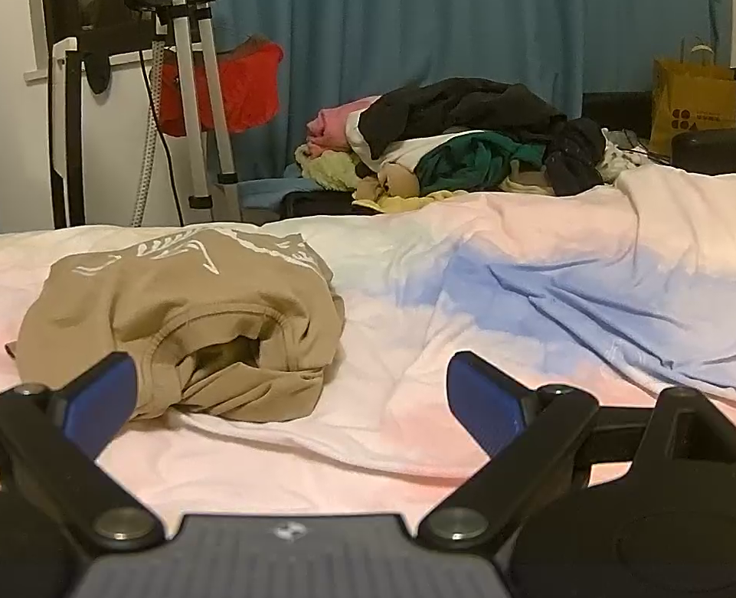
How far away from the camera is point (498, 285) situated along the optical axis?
522 mm

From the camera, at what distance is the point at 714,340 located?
1.358ft

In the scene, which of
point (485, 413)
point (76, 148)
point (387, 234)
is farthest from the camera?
point (76, 148)

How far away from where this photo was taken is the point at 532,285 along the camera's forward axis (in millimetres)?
515

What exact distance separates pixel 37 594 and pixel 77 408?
58 mm

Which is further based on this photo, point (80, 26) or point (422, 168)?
point (80, 26)

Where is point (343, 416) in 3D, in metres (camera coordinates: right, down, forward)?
(-0.015, 0.075, 0.359)

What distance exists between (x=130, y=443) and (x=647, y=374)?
14.38 inches

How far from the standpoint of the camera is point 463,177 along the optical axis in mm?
1210

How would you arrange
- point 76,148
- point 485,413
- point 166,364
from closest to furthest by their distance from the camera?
1. point 485,413
2. point 166,364
3. point 76,148

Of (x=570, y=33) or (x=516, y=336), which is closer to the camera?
(x=516, y=336)

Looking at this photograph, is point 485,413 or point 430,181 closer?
point 485,413

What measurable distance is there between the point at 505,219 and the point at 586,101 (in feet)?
4.081

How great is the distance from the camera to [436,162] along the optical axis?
3.932ft

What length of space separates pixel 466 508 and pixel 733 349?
1.453 ft

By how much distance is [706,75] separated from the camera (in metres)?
1.429

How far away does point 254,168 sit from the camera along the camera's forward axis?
1592 mm

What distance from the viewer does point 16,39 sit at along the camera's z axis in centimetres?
152.6

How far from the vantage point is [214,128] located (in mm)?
1250

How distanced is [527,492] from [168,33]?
1211 mm

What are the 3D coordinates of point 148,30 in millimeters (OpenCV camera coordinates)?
(-445, -552, 1017)

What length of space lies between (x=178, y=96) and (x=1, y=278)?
28.66 inches

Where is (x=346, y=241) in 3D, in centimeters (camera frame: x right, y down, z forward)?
(-2.3, -6.1, 60.1)
